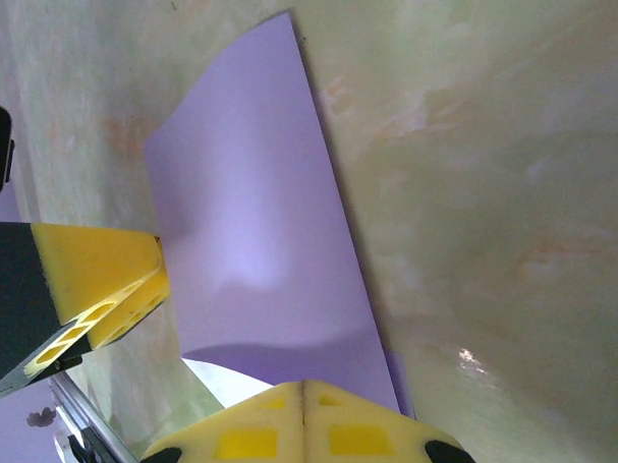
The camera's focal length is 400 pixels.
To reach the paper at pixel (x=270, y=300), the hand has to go left.
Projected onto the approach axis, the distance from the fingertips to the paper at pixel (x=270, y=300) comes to 1.9 inches.
